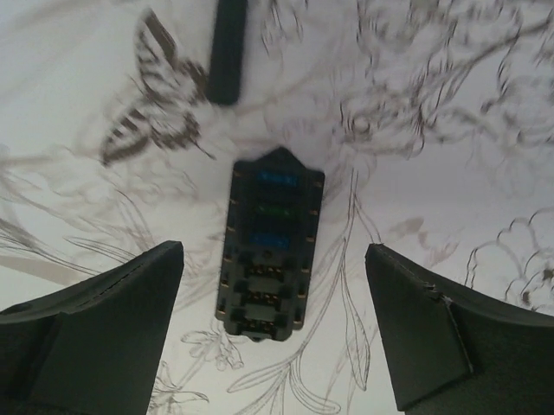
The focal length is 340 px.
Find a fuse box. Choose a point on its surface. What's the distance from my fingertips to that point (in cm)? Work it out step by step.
Where the fingertips would meet: pixel (266, 250), depth ≈ 14.9 cm
Fuse box: pixel (268, 246), depth ≈ 17.4 cm
Ahead = object depth − fingertip depth = 17.4 − 14.9 = 2.5 cm
Right of the fingertips ≈ 0.0 cm
Down from the fingertips ≈ 0.1 cm
Straight-line distance = √(ahead² + right² + down²) = √(2.5² + 0.0² + 0.1²) = 2.5 cm
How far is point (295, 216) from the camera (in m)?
0.172
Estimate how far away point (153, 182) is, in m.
0.199
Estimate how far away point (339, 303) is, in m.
0.204
